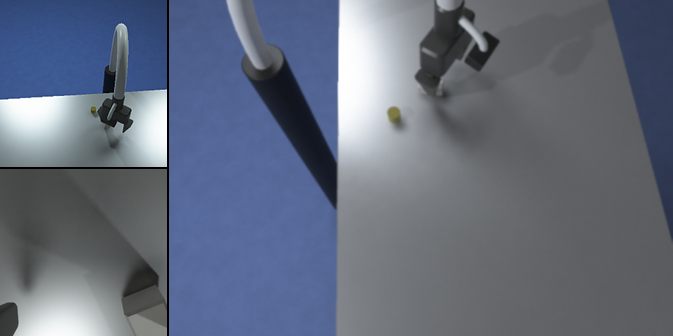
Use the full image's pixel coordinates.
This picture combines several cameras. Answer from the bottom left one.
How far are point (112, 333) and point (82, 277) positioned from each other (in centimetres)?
4.4

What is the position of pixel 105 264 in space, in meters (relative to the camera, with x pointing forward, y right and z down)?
(0.140, 0.013, 0.007)

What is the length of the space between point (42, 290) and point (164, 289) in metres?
0.078

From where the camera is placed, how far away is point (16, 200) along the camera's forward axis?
0.135 metres

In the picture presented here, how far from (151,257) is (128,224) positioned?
25mm

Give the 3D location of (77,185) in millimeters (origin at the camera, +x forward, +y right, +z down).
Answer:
(130, -4, -39)

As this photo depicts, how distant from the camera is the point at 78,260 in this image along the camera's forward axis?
5.53 inches

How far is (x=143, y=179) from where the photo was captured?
12.6 cm

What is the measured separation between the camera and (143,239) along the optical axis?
134mm

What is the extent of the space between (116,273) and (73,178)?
6.2cm

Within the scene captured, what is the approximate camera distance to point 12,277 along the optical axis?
146 millimetres

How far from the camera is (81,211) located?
133 millimetres

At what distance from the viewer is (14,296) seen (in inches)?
5.88

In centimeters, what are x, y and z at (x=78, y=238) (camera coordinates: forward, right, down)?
(13.7, -0.3, -0.9)

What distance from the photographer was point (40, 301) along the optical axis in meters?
0.149

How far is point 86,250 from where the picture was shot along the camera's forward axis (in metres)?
0.139
